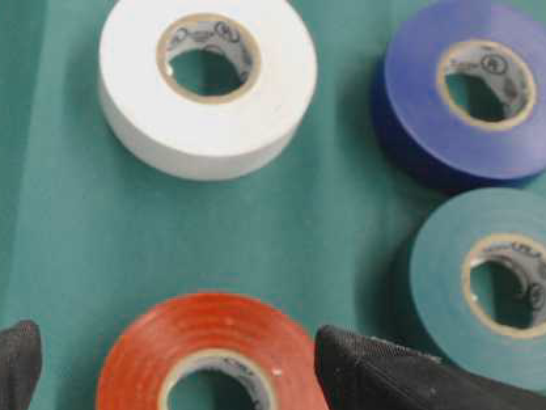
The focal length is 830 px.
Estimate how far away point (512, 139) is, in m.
0.29
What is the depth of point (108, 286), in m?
0.28
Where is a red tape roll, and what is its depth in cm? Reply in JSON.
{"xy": [233, 334], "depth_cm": 25.6}
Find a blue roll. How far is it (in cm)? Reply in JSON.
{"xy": [455, 151], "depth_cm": 28.5}
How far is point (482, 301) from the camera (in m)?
0.29
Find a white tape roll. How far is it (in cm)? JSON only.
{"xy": [204, 138], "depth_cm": 27.5}
